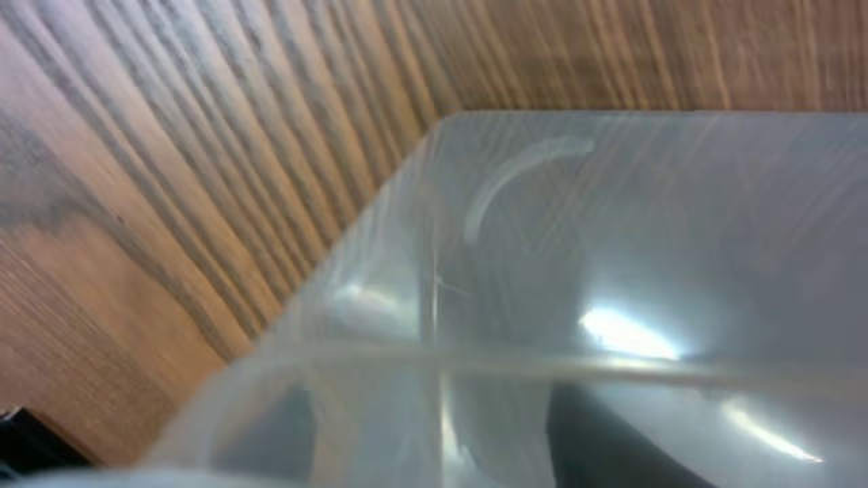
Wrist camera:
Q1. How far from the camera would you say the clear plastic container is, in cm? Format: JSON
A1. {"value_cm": 11.8}

